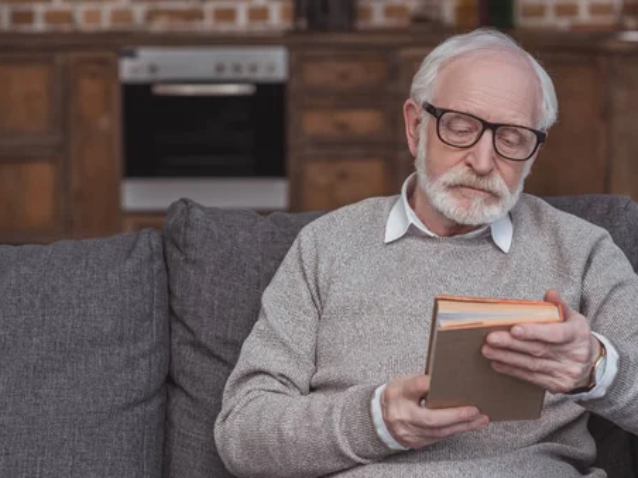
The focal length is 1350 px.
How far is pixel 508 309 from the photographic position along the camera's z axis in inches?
63.1

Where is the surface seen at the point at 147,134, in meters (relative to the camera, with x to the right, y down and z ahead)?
(-0.75, -0.46, 5.93)

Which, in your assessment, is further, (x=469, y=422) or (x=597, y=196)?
(x=597, y=196)

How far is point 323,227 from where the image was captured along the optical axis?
2.10 meters

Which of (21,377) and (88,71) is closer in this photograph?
(21,377)

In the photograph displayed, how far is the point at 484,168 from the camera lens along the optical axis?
79.0 inches

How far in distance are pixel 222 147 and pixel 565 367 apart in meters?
4.39

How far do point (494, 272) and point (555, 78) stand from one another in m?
3.70

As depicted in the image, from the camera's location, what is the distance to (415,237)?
81.8 inches

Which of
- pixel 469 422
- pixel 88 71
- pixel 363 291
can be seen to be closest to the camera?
pixel 469 422

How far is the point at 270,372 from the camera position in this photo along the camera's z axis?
194cm

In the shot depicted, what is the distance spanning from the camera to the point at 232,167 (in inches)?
235

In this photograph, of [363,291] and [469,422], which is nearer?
[469,422]

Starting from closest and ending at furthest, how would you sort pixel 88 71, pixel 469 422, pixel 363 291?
pixel 469 422
pixel 363 291
pixel 88 71

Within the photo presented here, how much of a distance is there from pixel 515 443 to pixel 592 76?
410 cm

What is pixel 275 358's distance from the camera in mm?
1959

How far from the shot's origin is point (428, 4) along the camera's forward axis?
6284mm

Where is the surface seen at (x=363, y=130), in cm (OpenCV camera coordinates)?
(19, -47, 589)

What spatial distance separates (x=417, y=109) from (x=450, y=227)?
0.64 ft

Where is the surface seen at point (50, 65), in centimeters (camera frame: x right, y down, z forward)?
(-118, -76, 597)

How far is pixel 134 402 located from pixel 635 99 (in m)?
3.94

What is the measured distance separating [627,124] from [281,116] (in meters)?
1.48

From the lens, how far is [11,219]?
6.03m
